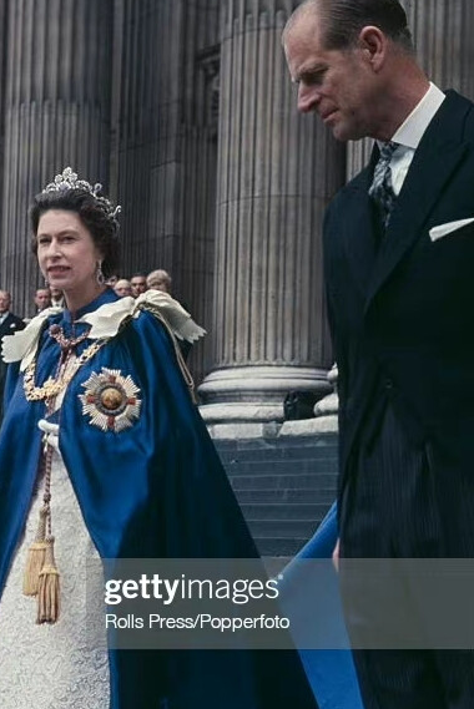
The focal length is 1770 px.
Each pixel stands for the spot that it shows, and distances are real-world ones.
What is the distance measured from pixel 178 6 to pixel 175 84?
0.83 m

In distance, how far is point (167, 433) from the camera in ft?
14.7

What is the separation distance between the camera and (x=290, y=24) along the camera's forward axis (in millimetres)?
2984

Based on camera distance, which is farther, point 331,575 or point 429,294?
point 331,575

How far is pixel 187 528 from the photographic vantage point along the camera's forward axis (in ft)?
14.6

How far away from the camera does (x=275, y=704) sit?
14.9 ft

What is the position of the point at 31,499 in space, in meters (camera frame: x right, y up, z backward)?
(-0.52, -0.37, -4.49)

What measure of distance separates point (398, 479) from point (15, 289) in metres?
14.6

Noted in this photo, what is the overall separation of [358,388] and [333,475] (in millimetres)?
9016

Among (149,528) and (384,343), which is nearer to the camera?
(384,343)

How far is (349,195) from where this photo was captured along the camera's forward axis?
309cm

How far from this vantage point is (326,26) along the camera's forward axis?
9.59ft

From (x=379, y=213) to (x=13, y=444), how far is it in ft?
5.99

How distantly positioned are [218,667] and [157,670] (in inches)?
6.8

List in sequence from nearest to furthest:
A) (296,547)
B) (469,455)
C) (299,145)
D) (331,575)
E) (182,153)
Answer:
(469,455)
(331,575)
(296,547)
(299,145)
(182,153)

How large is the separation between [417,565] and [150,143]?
54.8 ft

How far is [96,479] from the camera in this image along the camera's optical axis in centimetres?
441

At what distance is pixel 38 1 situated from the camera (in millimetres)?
17239

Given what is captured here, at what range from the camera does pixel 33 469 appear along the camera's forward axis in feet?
14.8

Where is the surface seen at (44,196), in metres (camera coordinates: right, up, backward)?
(-0.50, 0.41, -4.57)

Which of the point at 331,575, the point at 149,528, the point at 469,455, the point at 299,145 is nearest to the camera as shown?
the point at 469,455

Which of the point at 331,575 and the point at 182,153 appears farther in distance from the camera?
the point at 182,153

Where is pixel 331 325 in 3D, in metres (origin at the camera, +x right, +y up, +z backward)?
(0.17, 0.05, -3.20)
